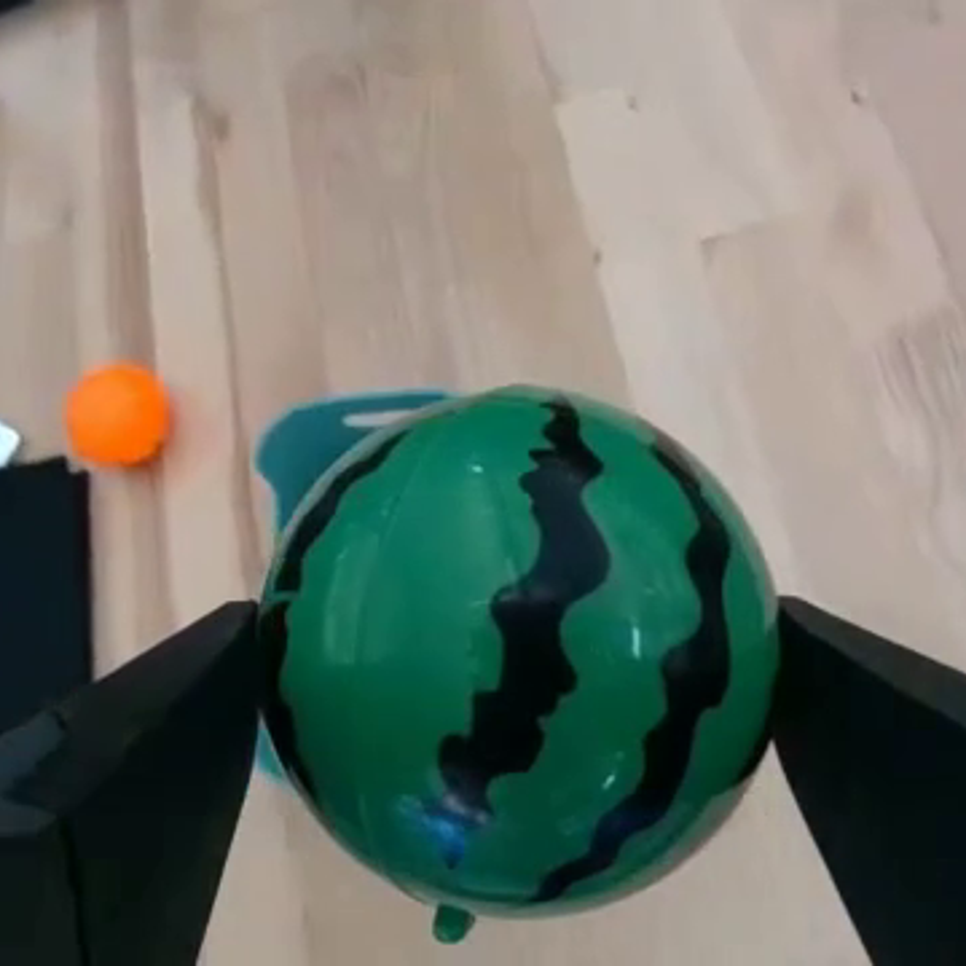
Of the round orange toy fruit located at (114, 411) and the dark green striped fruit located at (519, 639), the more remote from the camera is the round orange toy fruit.
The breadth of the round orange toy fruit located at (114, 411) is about 0.049 m.
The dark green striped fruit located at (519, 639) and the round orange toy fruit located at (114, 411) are 0.382 m apart.
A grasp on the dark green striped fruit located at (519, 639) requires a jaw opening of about 0.050 m.
